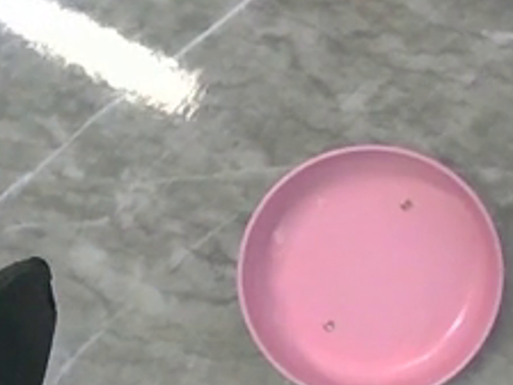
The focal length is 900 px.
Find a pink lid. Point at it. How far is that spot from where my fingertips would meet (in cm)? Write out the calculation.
Where the fingertips would meet: at (302, 283), depth ≈ 14.9 cm
Pink lid: at (372, 312), depth ≈ 40.3 cm
Forward = object depth - fingertip depth = 40.3 - 14.9 = 25.4 cm
Right of the fingertips ≈ 2.2 cm
Down from the fingertips ≈ 4.5 cm
Total distance = √(forward² + right² + down²) = √(25.4² + 2.2² + 4.5²) = 25.9 cm
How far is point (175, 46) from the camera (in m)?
0.419
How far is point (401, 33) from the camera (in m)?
0.425
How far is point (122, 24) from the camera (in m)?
0.419
